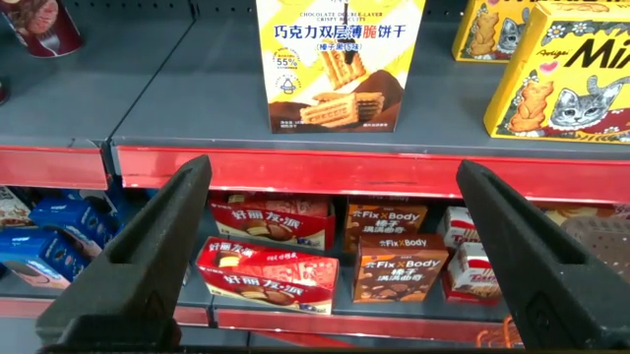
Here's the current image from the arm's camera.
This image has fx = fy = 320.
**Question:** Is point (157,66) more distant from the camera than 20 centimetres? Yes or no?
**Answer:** yes

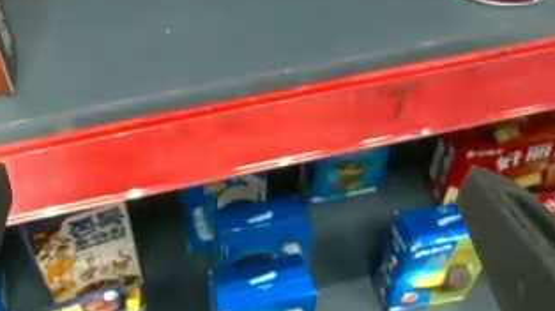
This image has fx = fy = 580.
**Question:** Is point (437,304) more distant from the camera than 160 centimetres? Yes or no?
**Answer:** no

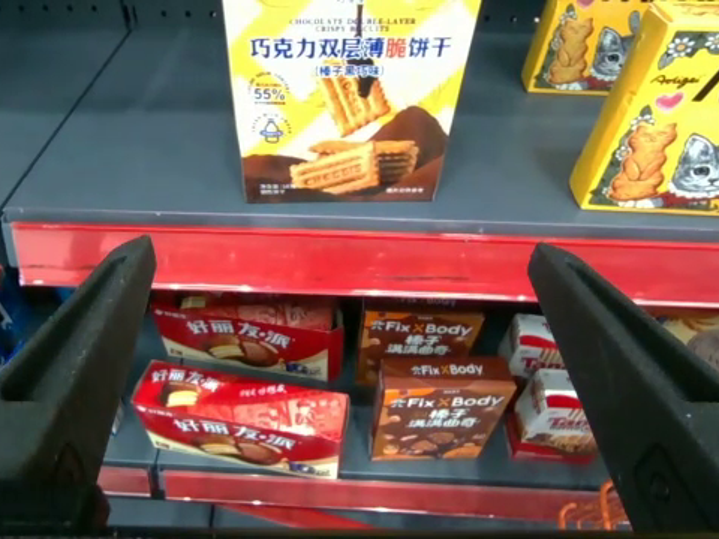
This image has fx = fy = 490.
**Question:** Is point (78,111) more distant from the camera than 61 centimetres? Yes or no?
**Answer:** no

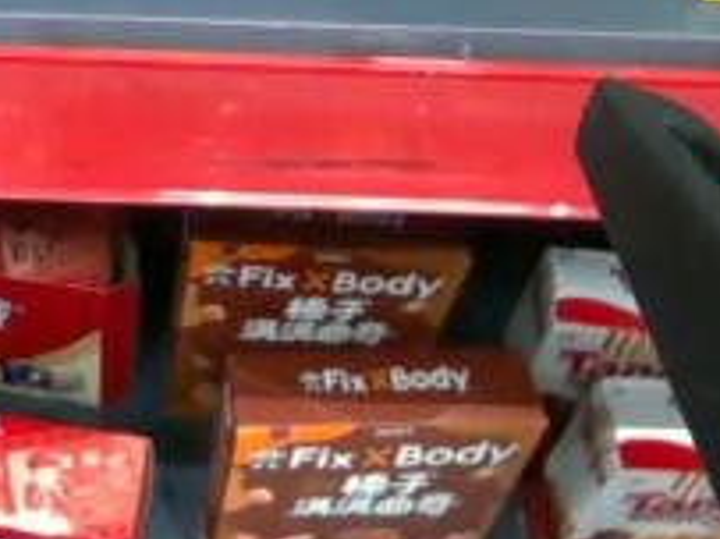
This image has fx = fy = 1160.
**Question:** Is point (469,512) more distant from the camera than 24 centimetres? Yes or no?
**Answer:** yes

